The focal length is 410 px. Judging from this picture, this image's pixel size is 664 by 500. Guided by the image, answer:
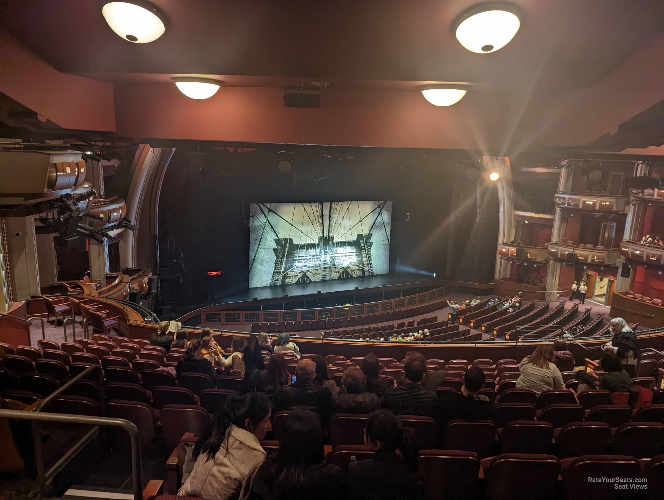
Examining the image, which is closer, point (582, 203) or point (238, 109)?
point (238, 109)

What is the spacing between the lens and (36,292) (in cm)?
1107

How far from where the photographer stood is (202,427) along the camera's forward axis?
2924mm

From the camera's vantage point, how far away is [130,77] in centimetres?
408

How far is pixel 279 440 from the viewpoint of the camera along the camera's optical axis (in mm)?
1837

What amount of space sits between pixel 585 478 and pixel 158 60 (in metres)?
4.18

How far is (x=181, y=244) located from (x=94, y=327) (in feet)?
27.5

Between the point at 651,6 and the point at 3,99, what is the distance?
21.8 ft

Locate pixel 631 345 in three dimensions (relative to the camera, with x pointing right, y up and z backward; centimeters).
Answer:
(327, -104, -450)

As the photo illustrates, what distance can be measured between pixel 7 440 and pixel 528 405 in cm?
357

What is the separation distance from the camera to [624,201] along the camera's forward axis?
55.9 ft

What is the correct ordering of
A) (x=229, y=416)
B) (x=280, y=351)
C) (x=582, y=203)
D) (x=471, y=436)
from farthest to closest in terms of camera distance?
(x=582, y=203), (x=280, y=351), (x=471, y=436), (x=229, y=416)

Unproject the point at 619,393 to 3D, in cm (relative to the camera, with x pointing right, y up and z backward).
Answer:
(256, -128, -367)

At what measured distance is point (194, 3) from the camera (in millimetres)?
2721

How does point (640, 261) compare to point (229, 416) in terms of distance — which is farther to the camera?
point (640, 261)

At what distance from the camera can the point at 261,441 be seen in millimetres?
2514

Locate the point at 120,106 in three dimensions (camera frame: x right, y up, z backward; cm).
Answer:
(-228, 154, -444)

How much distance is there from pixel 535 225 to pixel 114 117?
21.9 m

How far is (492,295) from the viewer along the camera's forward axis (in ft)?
69.2

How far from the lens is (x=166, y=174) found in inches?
634

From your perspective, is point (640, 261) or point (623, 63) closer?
point (623, 63)

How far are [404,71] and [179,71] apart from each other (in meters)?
1.92

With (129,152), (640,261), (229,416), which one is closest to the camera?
(229,416)
